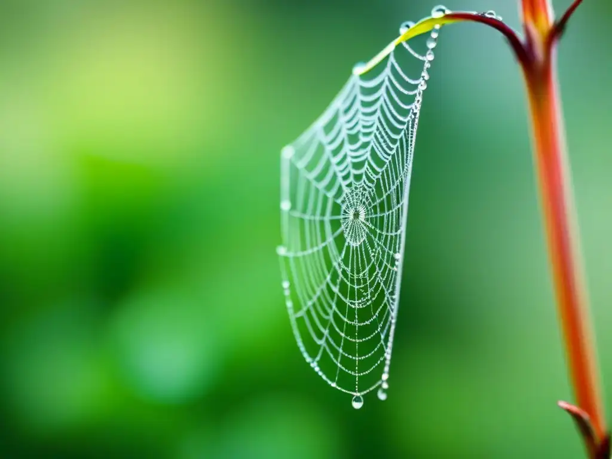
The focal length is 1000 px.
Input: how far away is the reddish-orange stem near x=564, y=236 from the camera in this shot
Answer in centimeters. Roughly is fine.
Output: 20 cm.
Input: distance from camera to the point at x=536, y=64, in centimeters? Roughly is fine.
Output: 20 cm.
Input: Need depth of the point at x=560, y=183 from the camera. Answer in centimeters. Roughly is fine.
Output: 20 cm.
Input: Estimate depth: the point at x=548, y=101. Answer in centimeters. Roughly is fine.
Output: 21 cm.
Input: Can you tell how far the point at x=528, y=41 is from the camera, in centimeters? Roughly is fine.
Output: 20 cm.
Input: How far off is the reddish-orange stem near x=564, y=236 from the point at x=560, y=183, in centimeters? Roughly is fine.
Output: 1 cm.
